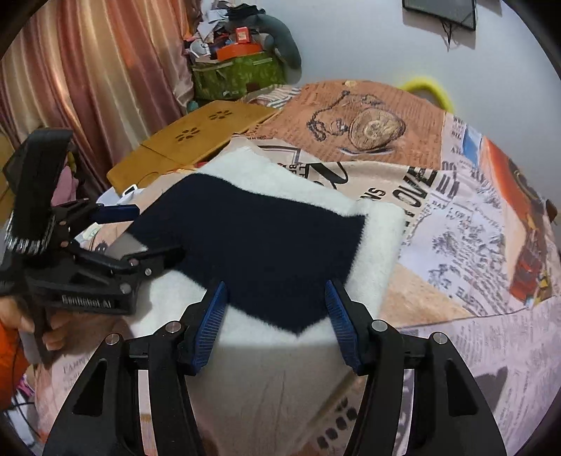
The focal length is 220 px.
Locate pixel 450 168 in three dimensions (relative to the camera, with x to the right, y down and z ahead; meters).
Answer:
(0.296, -0.110, 0.260)

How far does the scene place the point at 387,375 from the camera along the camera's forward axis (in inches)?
1.98

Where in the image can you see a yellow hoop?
[430,90]

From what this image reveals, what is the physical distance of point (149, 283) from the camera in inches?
5.43

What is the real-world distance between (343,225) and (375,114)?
397 millimetres

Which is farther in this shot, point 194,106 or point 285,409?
point 194,106

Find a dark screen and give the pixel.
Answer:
(440,11)

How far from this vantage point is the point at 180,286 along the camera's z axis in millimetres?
136

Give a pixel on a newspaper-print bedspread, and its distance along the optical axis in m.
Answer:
(456,225), 0.164 m

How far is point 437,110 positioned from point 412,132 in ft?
0.661

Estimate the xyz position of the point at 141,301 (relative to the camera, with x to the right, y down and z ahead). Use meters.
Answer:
(-0.095, 0.049, 0.130)

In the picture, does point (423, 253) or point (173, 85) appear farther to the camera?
point (173, 85)

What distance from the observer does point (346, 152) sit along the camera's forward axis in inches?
15.17

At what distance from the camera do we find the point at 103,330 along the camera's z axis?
0.140 metres

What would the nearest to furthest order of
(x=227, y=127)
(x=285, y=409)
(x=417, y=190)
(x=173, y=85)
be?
(x=285, y=409)
(x=417, y=190)
(x=227, y=127)
(x=173, y=85)

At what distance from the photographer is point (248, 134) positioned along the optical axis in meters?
0.412

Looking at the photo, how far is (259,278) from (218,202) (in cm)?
8.1

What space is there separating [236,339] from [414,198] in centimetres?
23.8

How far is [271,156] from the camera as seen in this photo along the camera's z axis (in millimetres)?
379

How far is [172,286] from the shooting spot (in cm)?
13.6
